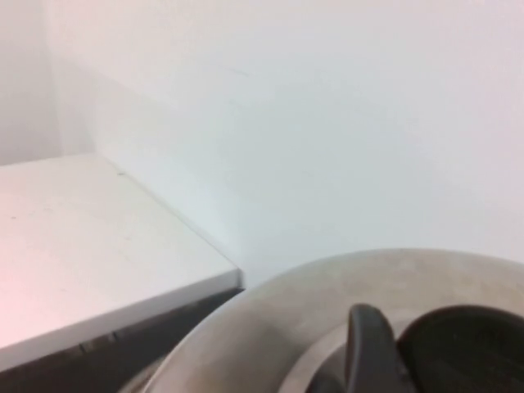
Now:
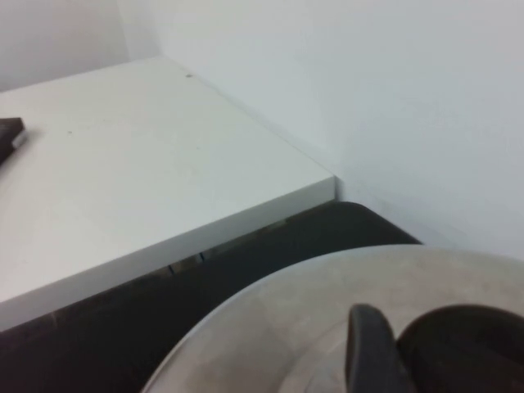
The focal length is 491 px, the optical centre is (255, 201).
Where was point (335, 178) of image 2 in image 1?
[238, 269]
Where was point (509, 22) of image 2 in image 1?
[343, 182]
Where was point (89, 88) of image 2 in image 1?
[30, 178]
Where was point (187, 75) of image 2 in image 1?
[119, 173]
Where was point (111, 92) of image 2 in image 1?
[50, 183]
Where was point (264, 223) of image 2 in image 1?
[181, 304]
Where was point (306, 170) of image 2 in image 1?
[216, 262]
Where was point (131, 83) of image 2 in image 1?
[68, 176]
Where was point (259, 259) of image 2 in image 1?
[177, 332]
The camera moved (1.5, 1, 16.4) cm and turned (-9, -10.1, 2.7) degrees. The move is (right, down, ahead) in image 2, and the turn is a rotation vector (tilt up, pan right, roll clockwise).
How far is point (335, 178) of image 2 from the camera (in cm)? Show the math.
Match in image 1: (238, 269)
Lens distortion: small
With the camera's turn undone = (238, 269) rotated by (9, 10.1, -2.7) degrees = (326, 190)
Shift in y = 190 - 178 = 12 px
Pixels from centre = 190 - 201 = -11 px
Depth = (focal length × move down - pixels from centre × move ahead) / shift = (491 × 1 - (-11) × 16.4) / 12 = (491 - (-180.4)) / 12 = 671.4 / 12 = 55.9 cm
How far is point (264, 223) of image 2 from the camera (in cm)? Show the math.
Match in image 1: (181, 304)
Lens distortion: small
With the camera's turn undone = (181, 304) rotated by (9, 10.1, -2.7) degrees = (272, 226)
Shift in x = 272 - 264 = 8 px, too small to triangulate
Depth ≈ 55.1 cm
